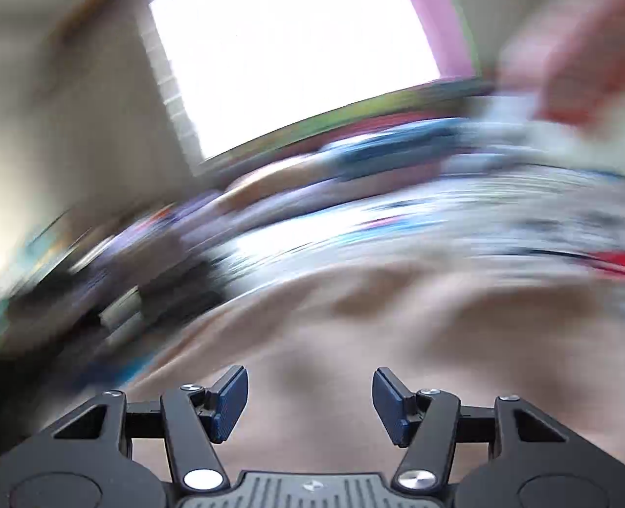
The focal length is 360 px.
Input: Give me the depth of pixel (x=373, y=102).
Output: Around 65.9 inches.
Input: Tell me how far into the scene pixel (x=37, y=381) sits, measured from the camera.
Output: Around 20.9 inches.
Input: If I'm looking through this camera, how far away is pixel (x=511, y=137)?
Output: Around 43.0 inches.
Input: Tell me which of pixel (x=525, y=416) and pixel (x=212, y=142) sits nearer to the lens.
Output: Pixel (x=525, y=416).
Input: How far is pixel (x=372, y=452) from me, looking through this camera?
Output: Around 7.8 inches.
